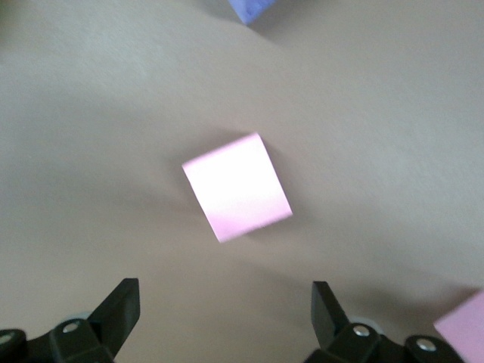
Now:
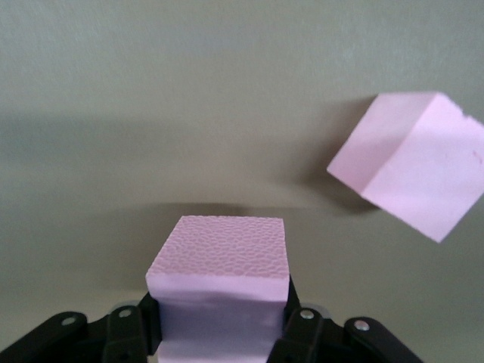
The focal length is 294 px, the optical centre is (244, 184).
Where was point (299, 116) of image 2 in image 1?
[428, 289]
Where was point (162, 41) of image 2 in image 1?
[361, 220]
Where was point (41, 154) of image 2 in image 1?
[251, 262]
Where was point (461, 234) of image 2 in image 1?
out of view
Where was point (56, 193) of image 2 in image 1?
[247, 289]
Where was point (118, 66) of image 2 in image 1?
[327, 226]
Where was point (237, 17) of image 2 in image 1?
[412, 221]
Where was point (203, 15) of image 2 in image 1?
[393, 213]
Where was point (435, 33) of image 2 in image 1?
out of view
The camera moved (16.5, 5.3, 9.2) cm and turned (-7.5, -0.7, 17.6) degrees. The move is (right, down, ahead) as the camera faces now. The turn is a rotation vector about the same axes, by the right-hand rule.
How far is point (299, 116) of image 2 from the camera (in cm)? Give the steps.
Same point in image 1: (428, 289)
Lens distortion: small
With the camera's turn undone = (428, 289) rotated by (7.5, 0.7, -17.6) degrees = (445, 189)
Disparity in x = 445 − 299 = 146 px
Pixels from centre = 445 − 244 = 201 px
Depth = (focal length × move right − pixels from centre × move ahead) ÷ disparity = (294 × 16.5 − 201 × 9.2) ÷ 146 = (4851 − 1849.2) ÷ 146 = 3001.8 ÷ 146 = 20.6 cm
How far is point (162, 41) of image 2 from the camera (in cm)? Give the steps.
Same point in image 1: (361, 220)
Lens distortion: small
With the camera's turn undone = (361, 220) rotated by (7.5, 0.7, -17.6) degrees = (365, 144)
Disparity in x = 365 − 162 = 203 px
Pixels from centre = 365 − 244 = 121 px
Depth = (focal length × move right − pixels from centre × move ahead) ÷ disparity = (294 × 16.5 − 121 × 9.2) ÷ 203 = (4851 − 1113.2) ÷ 203 = 3737.8 ÷ 203 = 18.4 cm
